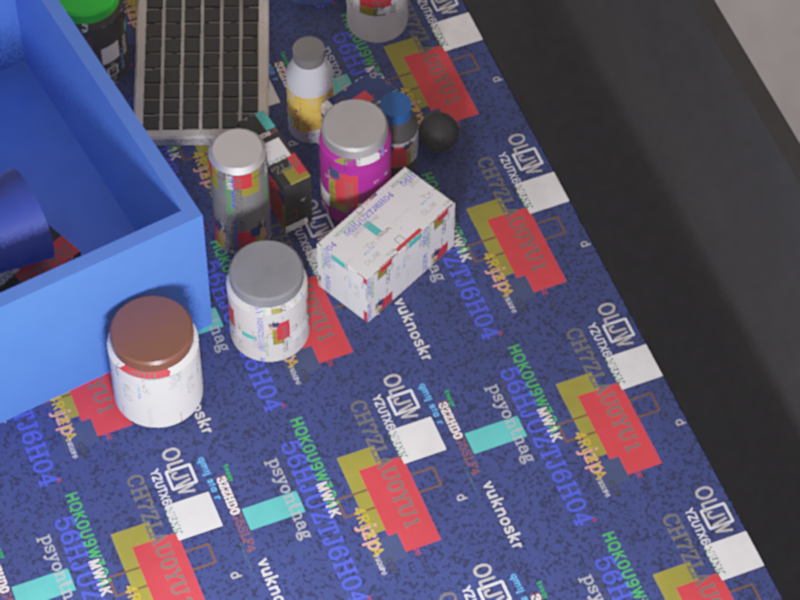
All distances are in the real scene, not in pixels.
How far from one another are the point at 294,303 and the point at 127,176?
21.1 cm

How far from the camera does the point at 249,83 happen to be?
9.640ft

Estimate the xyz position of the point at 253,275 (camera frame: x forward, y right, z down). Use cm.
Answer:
(270.6, -13.1, -2.2)

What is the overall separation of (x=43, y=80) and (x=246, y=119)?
22.6 centimetres

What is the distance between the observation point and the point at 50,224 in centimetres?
285.9

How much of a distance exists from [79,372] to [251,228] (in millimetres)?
211

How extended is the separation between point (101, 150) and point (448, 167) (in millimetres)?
333

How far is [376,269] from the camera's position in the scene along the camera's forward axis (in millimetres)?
2750

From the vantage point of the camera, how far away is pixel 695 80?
282.1 centimetres

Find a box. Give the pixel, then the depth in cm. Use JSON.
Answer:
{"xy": [283, 175], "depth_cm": 280.6}

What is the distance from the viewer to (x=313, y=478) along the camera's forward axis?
8.870 feet

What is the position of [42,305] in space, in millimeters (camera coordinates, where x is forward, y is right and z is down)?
(2633, -311, 5)

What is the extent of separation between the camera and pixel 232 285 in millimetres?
2705

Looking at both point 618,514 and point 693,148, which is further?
point 693,148

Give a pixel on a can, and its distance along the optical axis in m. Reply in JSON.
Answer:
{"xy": [239, 189], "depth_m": 2.752}

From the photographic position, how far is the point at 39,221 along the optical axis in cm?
267.6

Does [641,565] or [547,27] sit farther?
[547,27]

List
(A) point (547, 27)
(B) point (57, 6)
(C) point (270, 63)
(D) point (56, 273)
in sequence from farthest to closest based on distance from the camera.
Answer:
(A) point (547, 27)
(C) point (270, 63)
(B) point (57, 6)
(D) point (56, 273)

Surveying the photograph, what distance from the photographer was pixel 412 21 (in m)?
3.00
